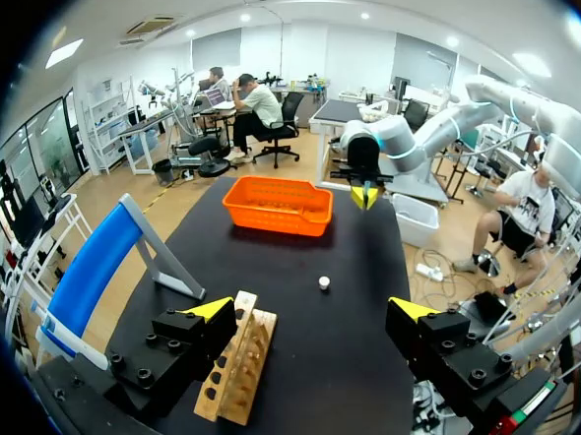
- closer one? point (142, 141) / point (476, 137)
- Point (476, 137) is nearer.
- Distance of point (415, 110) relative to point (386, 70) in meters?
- It comes to 1.61 m.
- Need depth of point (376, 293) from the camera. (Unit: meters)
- Looks like 0.43 m.
